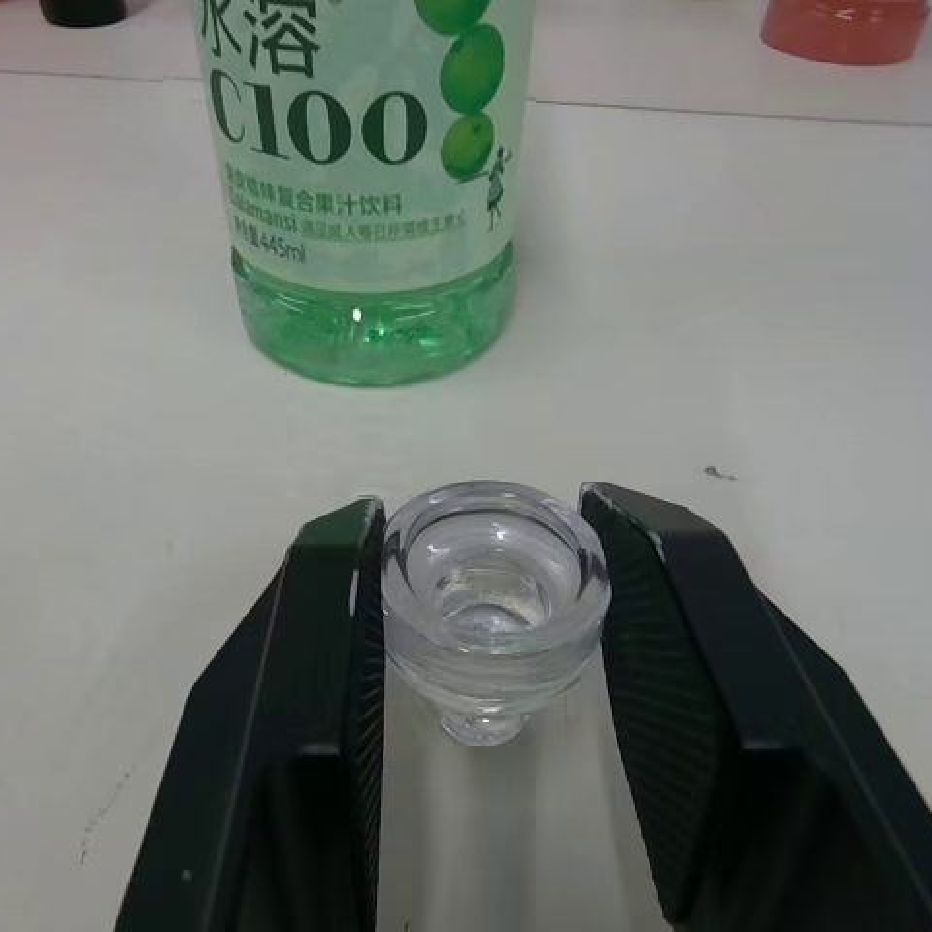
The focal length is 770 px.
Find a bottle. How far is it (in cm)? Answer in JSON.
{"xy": [366, 115], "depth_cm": 12.4}
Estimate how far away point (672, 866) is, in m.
0.070
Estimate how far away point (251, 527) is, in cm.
13.2
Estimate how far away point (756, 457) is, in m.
0.146
